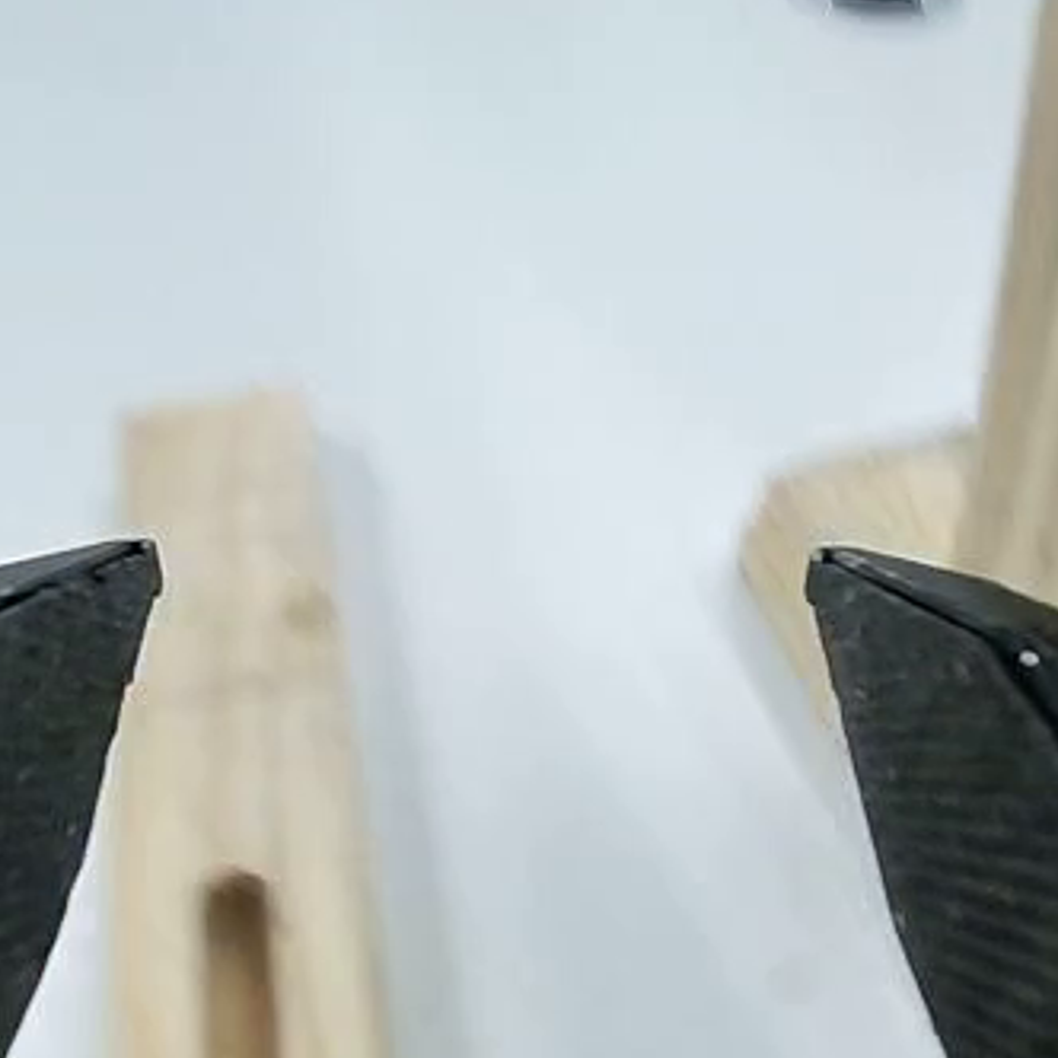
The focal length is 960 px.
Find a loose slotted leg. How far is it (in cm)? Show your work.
Position in the image: (243, 922)
Endpoints: (116, 819), (358, 817)
Size in the image = √((358 − 116)² + (819 − 817)²) = 242 px
Real size ≈ 3.5 cm
Depth = focal length × real size ÷ size in the image = 960 × 3.5 ÷ 242 = 13.9 cm
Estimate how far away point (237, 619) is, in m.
0.16
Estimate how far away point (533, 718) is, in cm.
16.3
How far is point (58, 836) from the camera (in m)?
0.08
